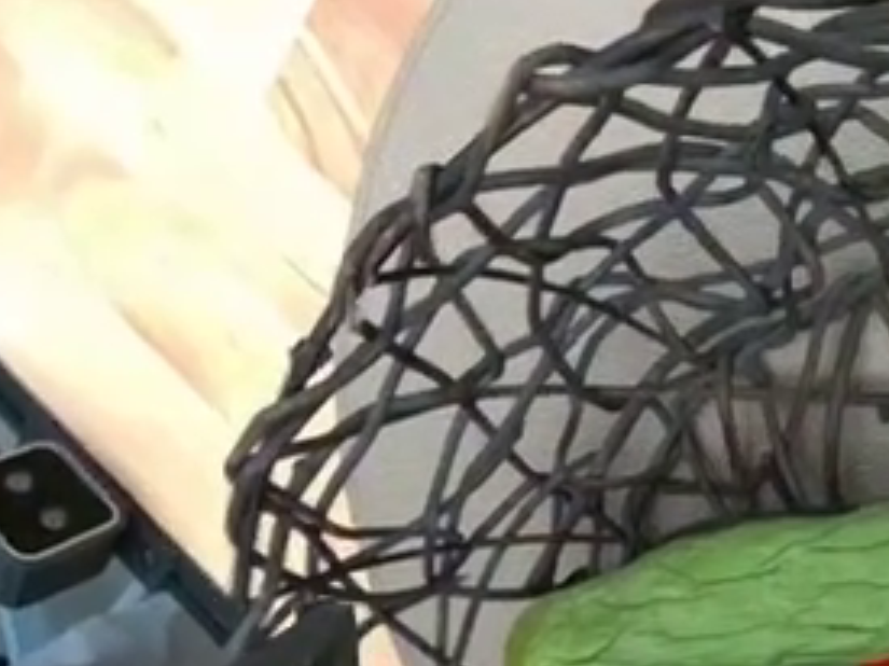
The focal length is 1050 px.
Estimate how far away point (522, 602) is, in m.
0.303
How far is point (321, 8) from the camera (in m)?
0.299
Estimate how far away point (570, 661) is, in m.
0.244
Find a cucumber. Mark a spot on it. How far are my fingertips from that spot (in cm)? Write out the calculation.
Where the fingertips would meet: at (667, 647), depth ≈ 10.9 cm
Cucumber: at (874, 602), depth ≈ 22.6 cm
Ahead = object depth − fingertip depth = 22.6 − 10.9 = 11.7 cm
Right of the fingertips ≈ 5.6 cm
Down from the fingertips ≈ 1.0 cm
Total distance = √(ahead² + right² + down²) = √(11.7² + 5.6² + 1.0²) = 13.0 cm
